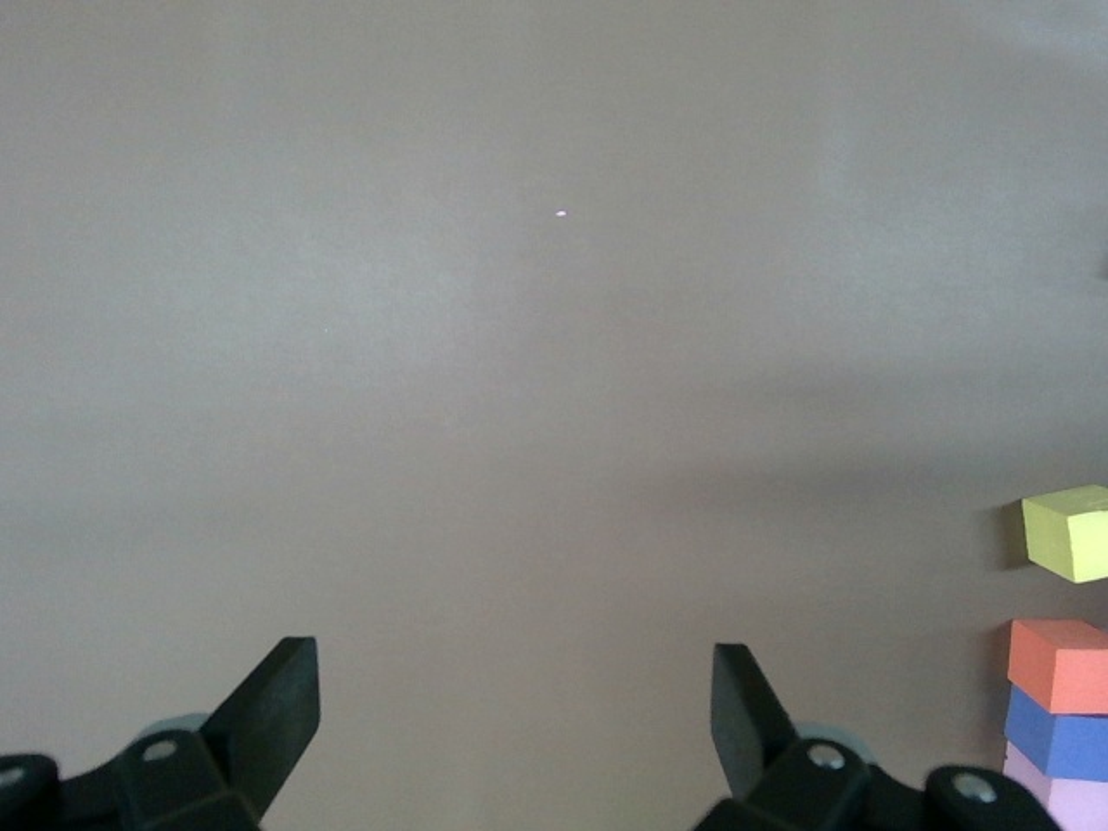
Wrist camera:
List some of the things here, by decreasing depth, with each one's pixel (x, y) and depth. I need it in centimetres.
blue block: [1063, 747]; 57.9 cm
orange block: [1062, 665]; 57.0 cm
yellow block: [1067, 530]; 55.5 cm

